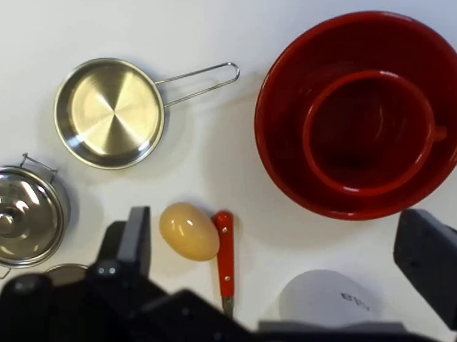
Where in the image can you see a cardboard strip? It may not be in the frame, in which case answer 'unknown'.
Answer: unknown
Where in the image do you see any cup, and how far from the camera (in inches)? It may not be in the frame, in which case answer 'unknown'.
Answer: (324,298), 16 in
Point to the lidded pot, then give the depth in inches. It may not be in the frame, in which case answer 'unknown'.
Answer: (11,216), 16 in
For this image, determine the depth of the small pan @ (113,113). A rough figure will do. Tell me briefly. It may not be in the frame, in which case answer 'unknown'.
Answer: 16 in, roughly.
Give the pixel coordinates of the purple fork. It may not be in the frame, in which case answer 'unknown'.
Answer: unknown
